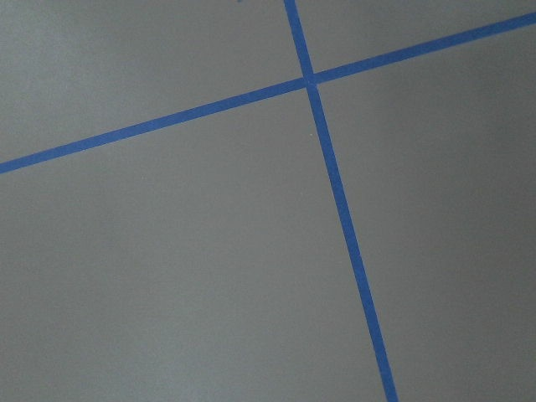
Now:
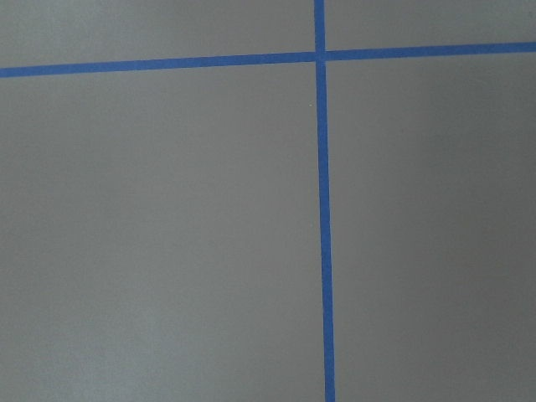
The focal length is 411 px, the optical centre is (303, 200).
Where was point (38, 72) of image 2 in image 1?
[21, 164]
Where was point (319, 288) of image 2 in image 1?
[364, 328]
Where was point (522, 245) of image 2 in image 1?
out of view
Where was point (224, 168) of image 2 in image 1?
[234, 222]
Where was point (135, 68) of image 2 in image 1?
[119, 137]
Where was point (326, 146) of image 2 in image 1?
[337, 174]
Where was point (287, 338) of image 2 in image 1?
[342, 389]
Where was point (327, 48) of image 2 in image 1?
[314, 71]
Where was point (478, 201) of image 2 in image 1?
[515, 197]
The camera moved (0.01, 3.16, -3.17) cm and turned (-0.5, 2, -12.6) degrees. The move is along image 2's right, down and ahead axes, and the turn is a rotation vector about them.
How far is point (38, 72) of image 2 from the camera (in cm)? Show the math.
Same point in image 1: (21, 164)
Lens distortion: small
With the camera's turn undone = (21, 164) rotated by (0.5, -2, 12.6) degrees = (15, 96)
Disparity in y = 96 - 72 = 24 px
Pixels from centre = 96 - 200 = -104 px
Depth = (focal length * move down - pixels from centre * move ahead) / disparity = (411 * 3.16 - (-104) * (-3.17)) / 24 = (1298.76 - 329.68) / 24 = 969.08 / 24 = 40.4 cm
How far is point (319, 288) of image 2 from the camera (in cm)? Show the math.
Same point in image 1: (364, 328)
Lens distortion: small
With the camera's turn undone = (364, 328) rotated by (0.5, -2, 12.6) degrees = (321, 332)
Disparity in y = 332 - 288 = 44 px
Pixels from centre = 332 - 200 = 132 px
Depth = (focal length * move down - pixels from centre * move ahead) / disparity = (411 * 3.16 - 132 * (-3.17)) / 44 = (1298.76 - (-418.44)) / 44 = 1717.2 / 44 = 39.0 cm
